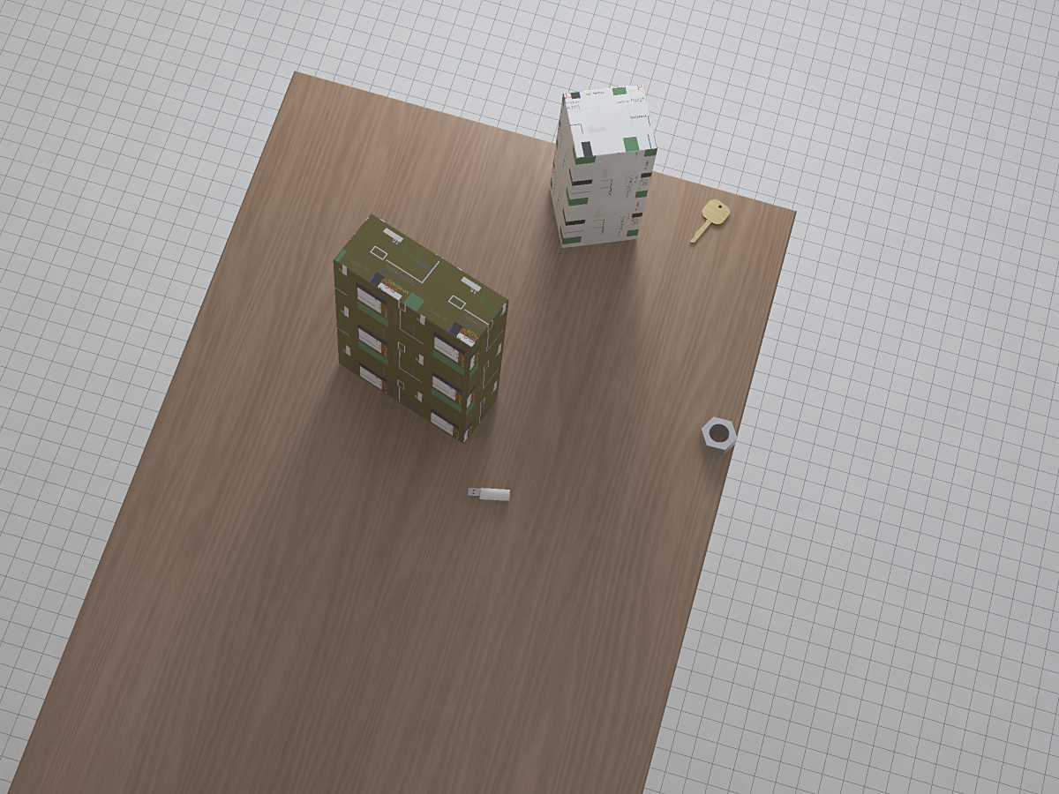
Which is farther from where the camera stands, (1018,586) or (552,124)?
(552,124)

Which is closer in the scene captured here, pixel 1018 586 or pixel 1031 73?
pixel 1018 586

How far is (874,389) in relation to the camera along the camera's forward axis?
9.356 feet

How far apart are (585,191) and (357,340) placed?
27.1 cm

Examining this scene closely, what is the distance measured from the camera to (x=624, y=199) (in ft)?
6.741

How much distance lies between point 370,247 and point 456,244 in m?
0.272

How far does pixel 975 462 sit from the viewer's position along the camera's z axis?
2.816 m

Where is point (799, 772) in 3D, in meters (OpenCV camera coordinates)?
(0.348, 0.483, 2.624)

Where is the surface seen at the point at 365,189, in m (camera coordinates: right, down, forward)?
(-0.172, -0.218, 2.143)

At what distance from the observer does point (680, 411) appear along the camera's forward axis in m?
2.062

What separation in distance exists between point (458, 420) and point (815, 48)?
131.6cm

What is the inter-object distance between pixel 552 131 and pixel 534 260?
902 millimetres

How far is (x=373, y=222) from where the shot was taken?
6.142ft

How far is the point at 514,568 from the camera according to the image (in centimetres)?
198.3

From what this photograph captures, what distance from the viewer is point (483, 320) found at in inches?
72.39

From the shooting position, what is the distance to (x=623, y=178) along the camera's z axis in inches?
79.29

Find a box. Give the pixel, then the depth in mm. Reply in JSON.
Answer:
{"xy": [602, 165], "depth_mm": 1982}

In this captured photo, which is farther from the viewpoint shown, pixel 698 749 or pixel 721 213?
pixel 698 749

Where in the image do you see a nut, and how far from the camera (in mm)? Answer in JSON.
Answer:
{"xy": [721, 427], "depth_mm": 2047}
